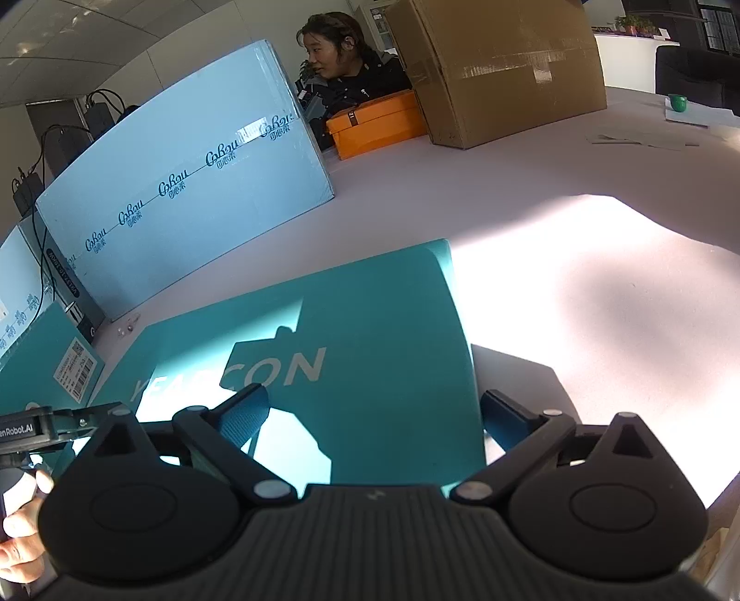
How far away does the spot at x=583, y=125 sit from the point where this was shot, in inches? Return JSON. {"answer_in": 17.6}
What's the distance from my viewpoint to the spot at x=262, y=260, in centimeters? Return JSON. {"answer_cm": 41.0}
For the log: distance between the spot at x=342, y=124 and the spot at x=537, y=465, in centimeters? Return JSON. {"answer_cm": 77.6}
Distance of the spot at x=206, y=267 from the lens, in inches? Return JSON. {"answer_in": 18.9}
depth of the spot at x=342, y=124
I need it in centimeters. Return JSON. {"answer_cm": 69.1}
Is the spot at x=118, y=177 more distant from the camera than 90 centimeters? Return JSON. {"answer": false}
